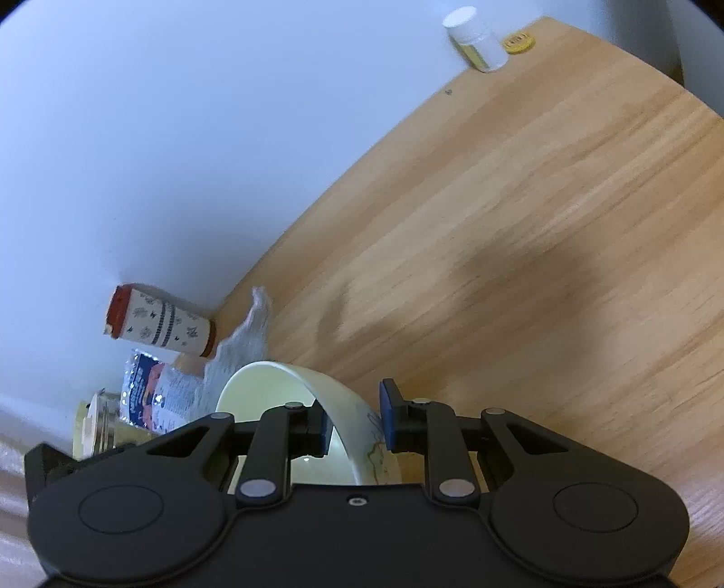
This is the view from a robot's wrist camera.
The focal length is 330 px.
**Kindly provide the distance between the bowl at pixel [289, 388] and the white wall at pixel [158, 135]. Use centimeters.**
31.7

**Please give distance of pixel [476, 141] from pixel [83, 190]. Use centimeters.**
44.8

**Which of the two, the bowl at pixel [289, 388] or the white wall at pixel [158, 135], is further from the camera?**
white wall

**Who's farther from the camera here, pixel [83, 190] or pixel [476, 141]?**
pixel [83, 190]

